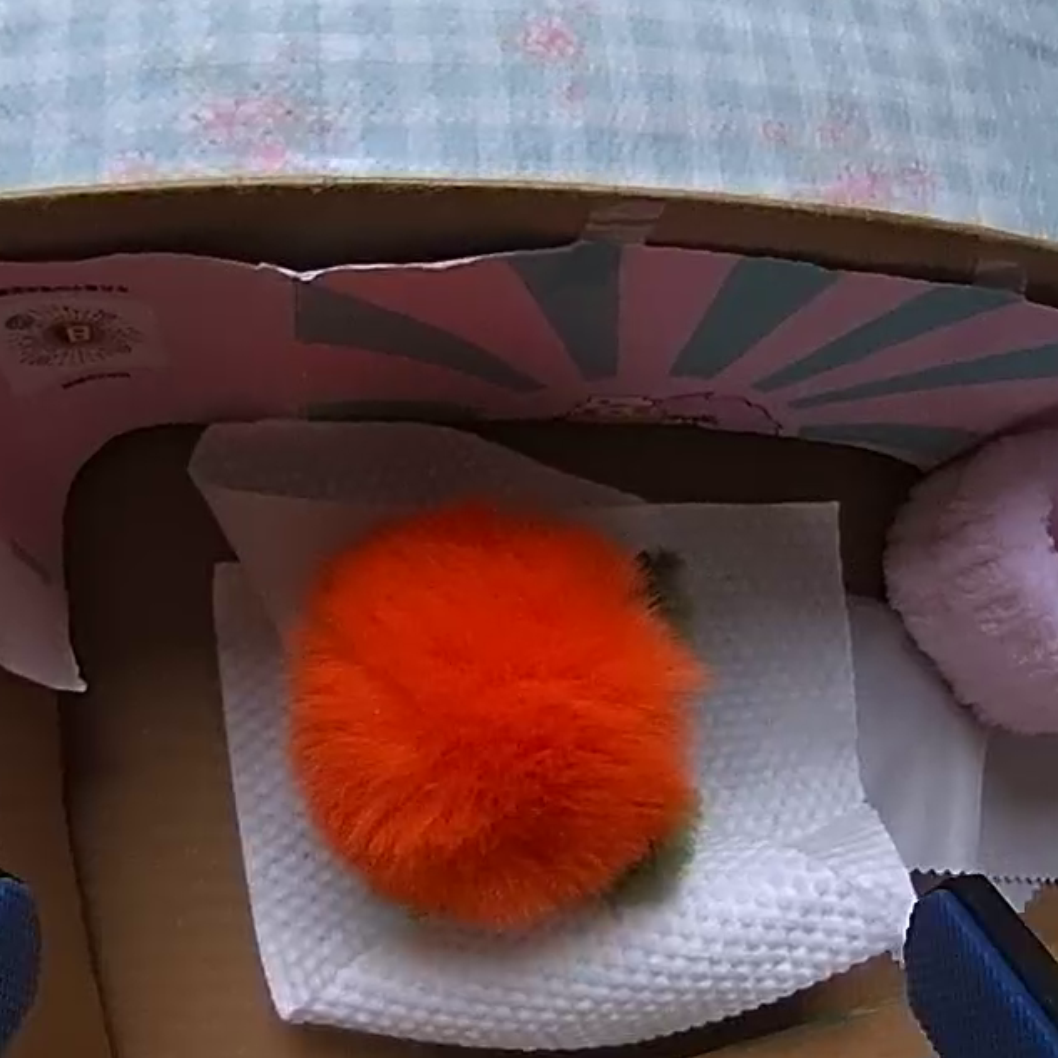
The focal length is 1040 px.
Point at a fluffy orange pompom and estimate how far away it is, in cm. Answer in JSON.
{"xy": [490, 682], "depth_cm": 15.7}
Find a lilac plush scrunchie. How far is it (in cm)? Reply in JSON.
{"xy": [1038, 577], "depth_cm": 19.6}
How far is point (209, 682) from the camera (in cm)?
21.1
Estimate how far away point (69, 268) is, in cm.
13.6
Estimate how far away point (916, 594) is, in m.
0.22
